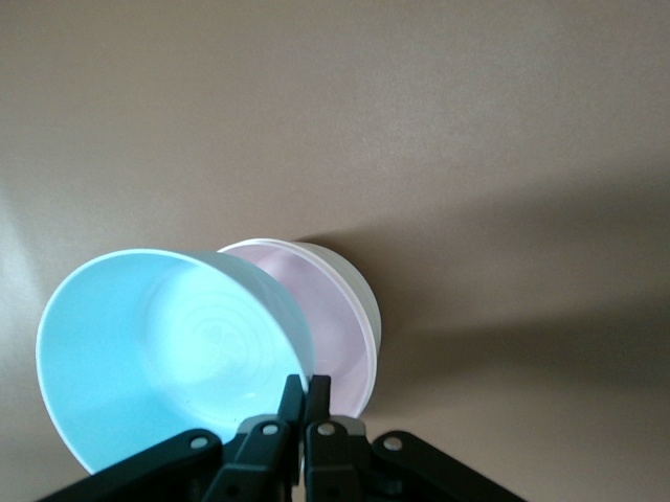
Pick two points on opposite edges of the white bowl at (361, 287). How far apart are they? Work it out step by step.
Physical size ≈ 9.7 cm
Edges: (275, 239), (375, 382)
Apparent size = sqrt((375 - 275)^2 + (382 - 239)^2) = 174 px
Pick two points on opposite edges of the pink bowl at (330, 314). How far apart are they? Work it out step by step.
Physical size ≈ 9.7 cm
Edges: (275, 239), (375, 383)
Apparent size = sqrt((375 - 275)^2 + (383 - 239)^2) = 175 px
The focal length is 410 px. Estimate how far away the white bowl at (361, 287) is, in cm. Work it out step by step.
Depth = focal length * physical size / apparent size = 410 * 9.7 / 174 = 22.9 cm
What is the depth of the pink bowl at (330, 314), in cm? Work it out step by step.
Depth = focal length * physical size / apparent size = 410 * 9.7 / 175 = 22.7 cm
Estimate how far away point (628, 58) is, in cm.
17.1
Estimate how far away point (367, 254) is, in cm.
23.6
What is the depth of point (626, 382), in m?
0.196
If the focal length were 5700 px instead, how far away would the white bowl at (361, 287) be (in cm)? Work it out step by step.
Depth = focal length * physical size / apparent size = 5700 * 9.7 / 174 = 317.8 cm
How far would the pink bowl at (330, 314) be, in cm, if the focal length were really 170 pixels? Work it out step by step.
Depth = focal length * physical size / apparent size = 170 * 9.7 / 175 = 9.4 cm
